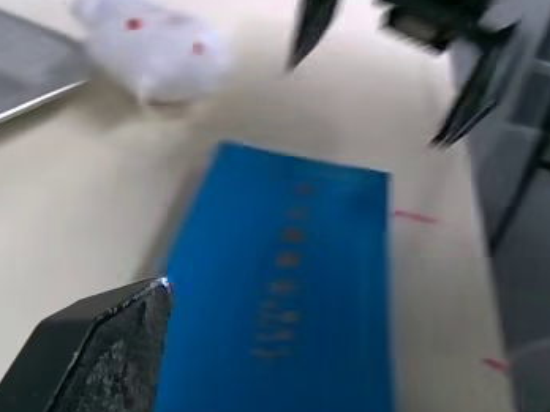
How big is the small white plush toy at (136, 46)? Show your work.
Actual size ≈ 7.6 cm
Edges: (84, 26), (220, 80)
Apparent size = √((220 − 84)² + (80 − 26)²) = 146 px
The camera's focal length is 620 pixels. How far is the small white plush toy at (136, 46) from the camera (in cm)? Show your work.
Depth = focal length × actual size / apparent size = 620 × 7.6 / 146 = 32.3 cm
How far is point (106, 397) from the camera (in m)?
0.073
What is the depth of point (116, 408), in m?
0.076
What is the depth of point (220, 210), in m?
0.247
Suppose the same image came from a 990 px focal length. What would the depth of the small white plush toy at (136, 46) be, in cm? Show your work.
Depth = focal length × actual size / apparent size = 990 × 7.6 / 146 = 51.5 cm
